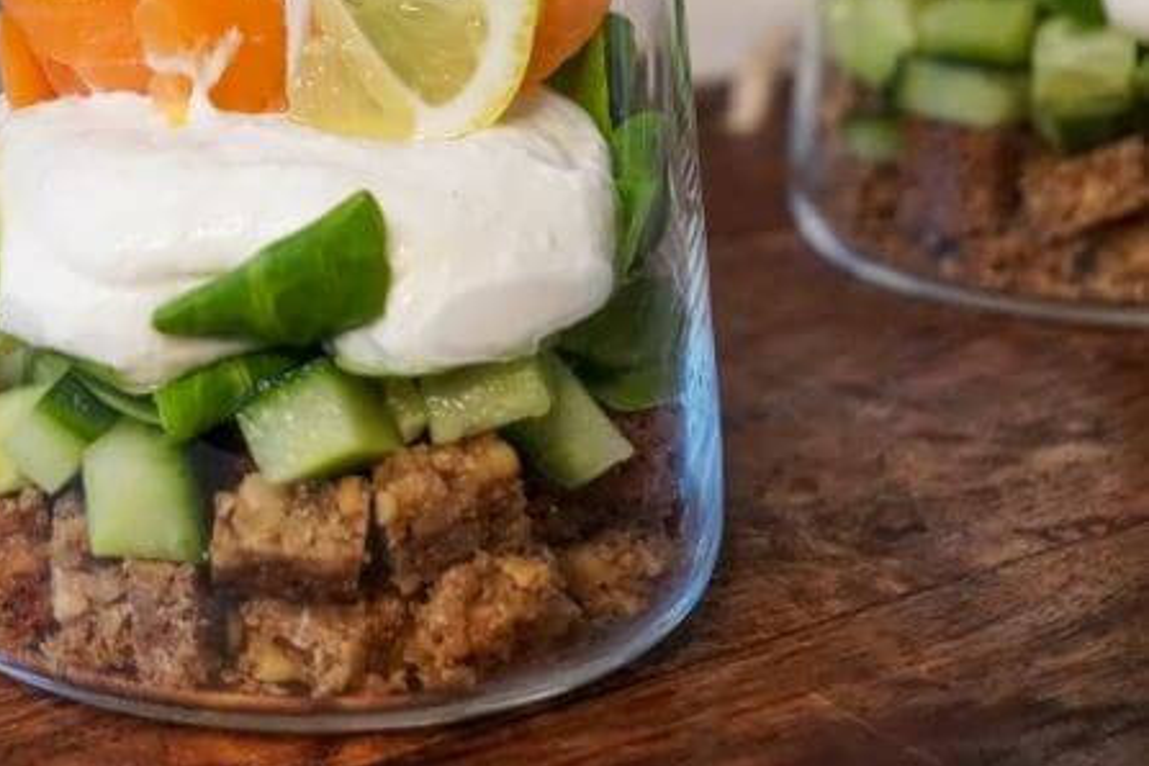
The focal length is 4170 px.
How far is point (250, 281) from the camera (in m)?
0.44
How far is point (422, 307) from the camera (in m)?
0.45
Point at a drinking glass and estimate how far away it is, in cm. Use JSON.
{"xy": [304, 186], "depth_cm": 44.7}
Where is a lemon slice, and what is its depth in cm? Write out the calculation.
Pixel: (409, 37)
Edges: (289, 60), (538, 11)
Apparent span = √((538 - 289)² + (60 - 11)²) = 254 px
True span ≈ 2.8 cm
Depth = focal length × true span / apparent span = 4170 × 2.8 / 254 = 46.0 cm
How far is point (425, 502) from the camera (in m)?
0.45
